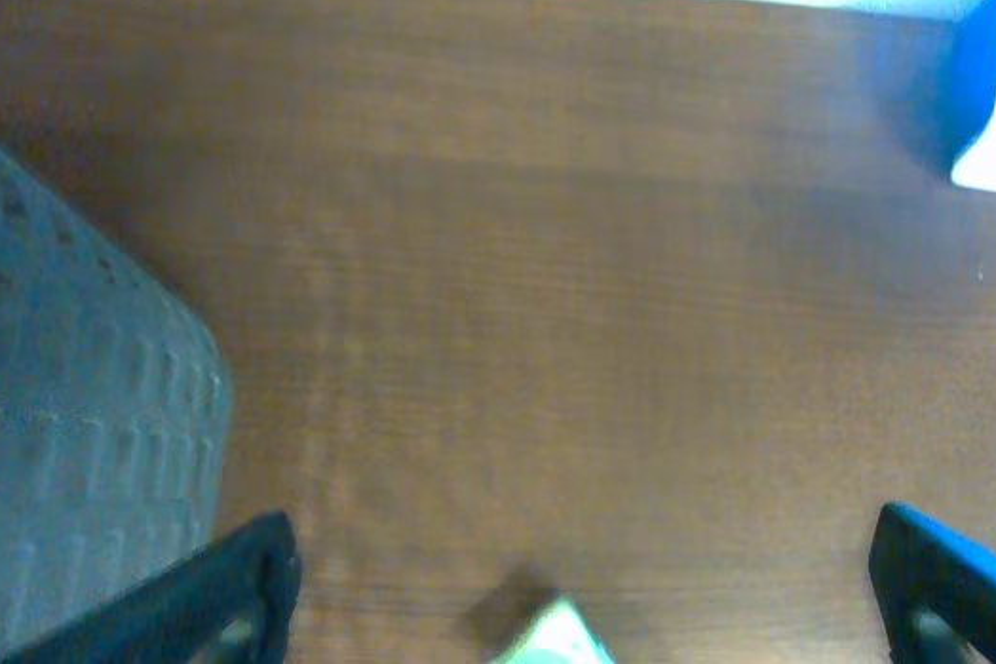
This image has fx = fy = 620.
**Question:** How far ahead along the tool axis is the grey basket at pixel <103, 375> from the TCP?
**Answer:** 109 mm

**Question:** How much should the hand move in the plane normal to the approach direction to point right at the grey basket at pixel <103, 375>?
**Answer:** left 167 mm; down 36 mm

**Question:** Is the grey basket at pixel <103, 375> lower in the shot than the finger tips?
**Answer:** no

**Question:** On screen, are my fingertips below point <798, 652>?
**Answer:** no

